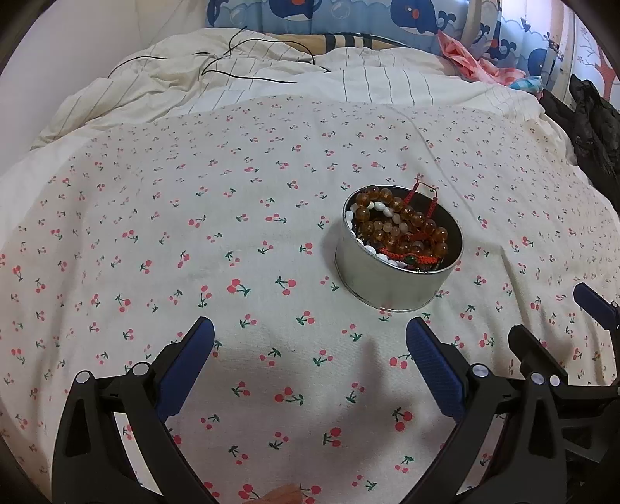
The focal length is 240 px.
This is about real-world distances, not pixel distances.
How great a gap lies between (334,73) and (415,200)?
45.5 cm

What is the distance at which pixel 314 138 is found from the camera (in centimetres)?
31.0

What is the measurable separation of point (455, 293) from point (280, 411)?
0.162m

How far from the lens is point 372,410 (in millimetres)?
124

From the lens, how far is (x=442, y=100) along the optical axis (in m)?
0.435

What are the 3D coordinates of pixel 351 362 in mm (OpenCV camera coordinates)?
(28, 71, 143)

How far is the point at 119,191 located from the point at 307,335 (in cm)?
31.7

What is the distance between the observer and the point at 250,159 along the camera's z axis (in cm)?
27.7

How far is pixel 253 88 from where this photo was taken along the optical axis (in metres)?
0.457

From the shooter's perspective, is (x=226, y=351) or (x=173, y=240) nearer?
(x=226, y=351)

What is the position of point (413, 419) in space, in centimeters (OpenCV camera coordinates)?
(6.9, 11.0, 11.8)

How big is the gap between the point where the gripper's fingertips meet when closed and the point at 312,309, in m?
0.036

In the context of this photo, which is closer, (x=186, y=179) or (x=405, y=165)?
(x=186, y=179)

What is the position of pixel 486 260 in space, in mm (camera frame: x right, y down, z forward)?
(170, 7, 182)

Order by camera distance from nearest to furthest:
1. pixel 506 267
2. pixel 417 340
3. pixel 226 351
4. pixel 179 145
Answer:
pixel 417 340 → pixel 226 351 → pixel 506 267 → pixel 179 145

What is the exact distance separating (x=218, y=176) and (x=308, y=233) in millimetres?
133

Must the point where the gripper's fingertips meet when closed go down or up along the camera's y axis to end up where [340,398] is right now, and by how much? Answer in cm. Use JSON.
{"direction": "down", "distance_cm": 5.8}

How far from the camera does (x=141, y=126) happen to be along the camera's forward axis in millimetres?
377

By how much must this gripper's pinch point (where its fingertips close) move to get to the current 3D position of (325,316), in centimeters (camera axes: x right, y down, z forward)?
(1.2, 1.0, 3.2)

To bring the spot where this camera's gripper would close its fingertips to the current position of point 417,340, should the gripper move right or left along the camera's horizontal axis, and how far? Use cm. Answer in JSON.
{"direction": "right", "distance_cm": 5.2}

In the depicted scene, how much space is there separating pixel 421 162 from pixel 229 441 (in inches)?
14.01

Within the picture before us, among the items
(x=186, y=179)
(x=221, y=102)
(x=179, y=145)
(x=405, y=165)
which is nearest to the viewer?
(x=186, y=179)

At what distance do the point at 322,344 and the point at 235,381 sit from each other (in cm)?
6.5

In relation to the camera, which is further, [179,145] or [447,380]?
[179,145]

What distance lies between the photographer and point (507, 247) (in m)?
0.184

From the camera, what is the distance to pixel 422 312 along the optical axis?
0.165 metres

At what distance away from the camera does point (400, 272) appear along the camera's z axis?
13.8 centimetres
